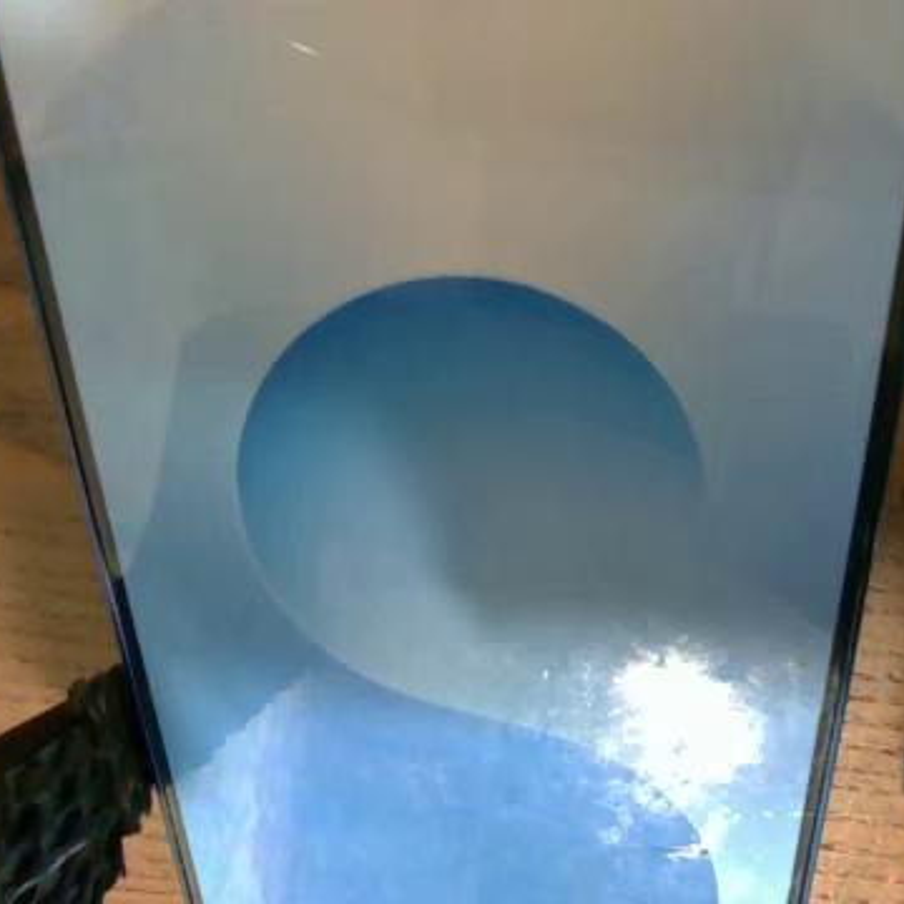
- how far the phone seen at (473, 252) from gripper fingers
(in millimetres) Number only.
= 57
